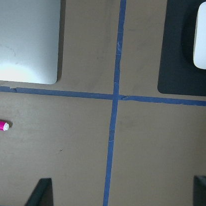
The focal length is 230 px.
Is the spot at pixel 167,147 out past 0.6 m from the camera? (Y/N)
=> N
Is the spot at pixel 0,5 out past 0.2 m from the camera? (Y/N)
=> Y
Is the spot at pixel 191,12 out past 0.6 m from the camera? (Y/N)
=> N
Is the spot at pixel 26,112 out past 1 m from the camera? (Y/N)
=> N
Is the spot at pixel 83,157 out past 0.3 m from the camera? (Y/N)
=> Y
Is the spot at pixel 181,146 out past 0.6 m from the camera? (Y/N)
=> N
